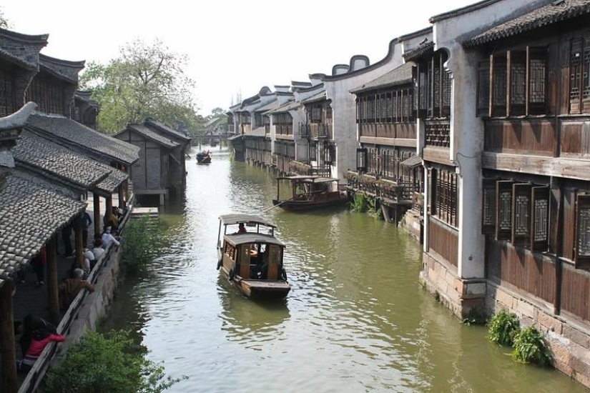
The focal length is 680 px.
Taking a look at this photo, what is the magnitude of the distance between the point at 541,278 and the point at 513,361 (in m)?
2.03

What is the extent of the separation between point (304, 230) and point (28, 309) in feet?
67.0

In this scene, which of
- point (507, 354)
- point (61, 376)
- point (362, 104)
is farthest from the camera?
point (362, 104)

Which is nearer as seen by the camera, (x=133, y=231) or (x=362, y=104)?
(x=133, y=231)

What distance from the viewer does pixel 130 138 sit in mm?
44156

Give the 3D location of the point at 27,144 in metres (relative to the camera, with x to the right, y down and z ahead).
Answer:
(-7.65, -1.48, 19.33)

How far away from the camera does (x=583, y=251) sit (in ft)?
40.6

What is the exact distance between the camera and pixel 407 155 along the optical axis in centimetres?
3475

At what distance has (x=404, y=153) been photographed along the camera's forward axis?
35.2m

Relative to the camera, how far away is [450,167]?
18266 mm

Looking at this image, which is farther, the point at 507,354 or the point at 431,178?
the point at 431,178

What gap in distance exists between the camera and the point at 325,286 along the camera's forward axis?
23.0m

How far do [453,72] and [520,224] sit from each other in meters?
4.40

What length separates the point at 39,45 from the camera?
2586 centimetres

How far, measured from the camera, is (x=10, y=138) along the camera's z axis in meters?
12.0

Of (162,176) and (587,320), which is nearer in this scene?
(587,320)

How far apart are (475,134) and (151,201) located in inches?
1220

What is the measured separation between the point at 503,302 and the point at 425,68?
7.45m

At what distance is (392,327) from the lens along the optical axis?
1839 centimetres

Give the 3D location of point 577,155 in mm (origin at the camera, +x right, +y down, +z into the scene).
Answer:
(5431, -791, 12984)

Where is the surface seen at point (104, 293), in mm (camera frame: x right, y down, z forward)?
(-5259, 2679, 18672)

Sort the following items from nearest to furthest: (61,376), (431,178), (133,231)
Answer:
(61,376) < (431,178) < (133,231)

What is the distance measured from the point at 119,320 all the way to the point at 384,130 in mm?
22140
